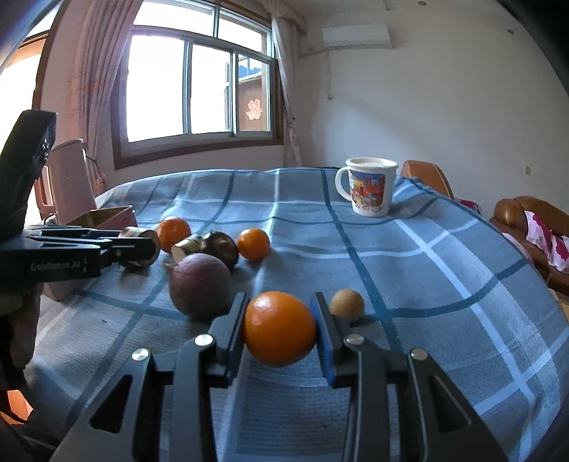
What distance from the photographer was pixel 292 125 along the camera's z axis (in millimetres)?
2266

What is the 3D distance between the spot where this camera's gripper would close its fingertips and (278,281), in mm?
67

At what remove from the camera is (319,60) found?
192.5 cm

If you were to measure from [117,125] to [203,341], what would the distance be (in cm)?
144.2

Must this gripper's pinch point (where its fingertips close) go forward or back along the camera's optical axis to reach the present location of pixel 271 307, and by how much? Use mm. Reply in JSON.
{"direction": "back", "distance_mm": 39}

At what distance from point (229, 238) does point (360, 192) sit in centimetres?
25.2

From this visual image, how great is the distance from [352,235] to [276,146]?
2.280m

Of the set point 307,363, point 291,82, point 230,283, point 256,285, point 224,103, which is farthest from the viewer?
point 291,82

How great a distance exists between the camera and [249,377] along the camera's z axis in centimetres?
11.0

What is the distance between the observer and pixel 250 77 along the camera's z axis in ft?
5.897

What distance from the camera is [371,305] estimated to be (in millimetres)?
164

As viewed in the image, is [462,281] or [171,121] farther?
[171,121]

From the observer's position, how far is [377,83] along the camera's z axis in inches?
68.06

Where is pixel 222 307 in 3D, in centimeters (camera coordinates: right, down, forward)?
(-4.0, 4.7, 14.9)

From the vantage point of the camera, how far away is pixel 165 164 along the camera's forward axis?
128.7cm

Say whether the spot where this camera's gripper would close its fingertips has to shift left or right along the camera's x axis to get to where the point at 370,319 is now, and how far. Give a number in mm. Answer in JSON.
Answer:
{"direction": "right", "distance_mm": 70}

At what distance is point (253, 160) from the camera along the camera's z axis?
204.2cm

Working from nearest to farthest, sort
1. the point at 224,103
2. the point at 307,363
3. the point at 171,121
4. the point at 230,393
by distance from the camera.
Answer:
the point at 230,393, the point at 307,363, the point at 171,121, the point at 224,103

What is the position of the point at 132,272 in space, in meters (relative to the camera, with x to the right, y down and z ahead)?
(-0.170, 0.034, 0.213)

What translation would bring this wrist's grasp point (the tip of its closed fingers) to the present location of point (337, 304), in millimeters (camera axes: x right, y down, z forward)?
(42, 8, 22)

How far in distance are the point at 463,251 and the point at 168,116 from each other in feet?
5.759

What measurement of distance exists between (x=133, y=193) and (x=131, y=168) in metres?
0.872

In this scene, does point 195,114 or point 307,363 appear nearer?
point 307,363

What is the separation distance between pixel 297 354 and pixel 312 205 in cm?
35.9

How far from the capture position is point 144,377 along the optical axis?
50 millimetres

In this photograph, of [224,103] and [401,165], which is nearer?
[224,103]

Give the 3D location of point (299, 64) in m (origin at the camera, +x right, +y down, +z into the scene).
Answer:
(0.281, -2.284, 2.070)
